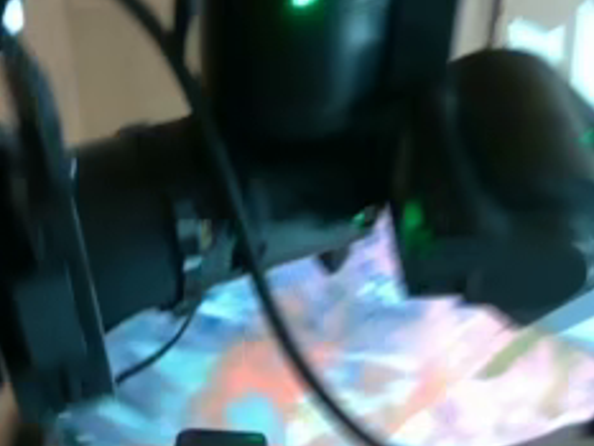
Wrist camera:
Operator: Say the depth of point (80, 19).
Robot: roughly 855 millimetres
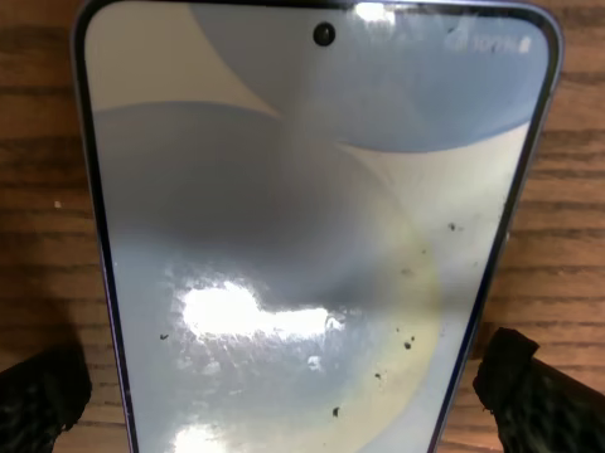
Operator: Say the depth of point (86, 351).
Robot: roughly 90 millimetres
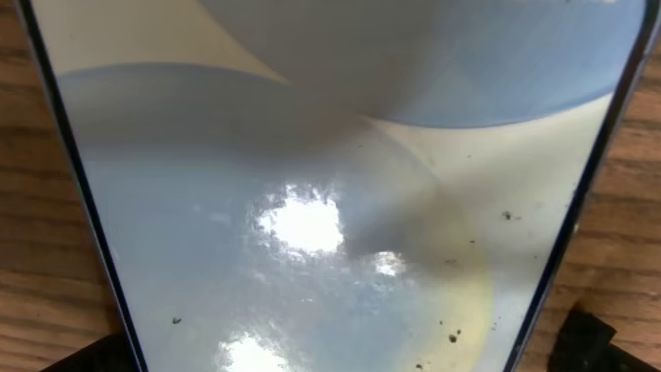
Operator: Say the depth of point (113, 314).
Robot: roughly 90 millimetres
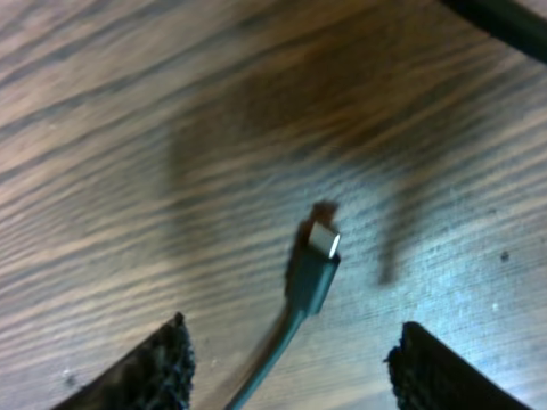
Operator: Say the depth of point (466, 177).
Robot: roughly 86 millimetres
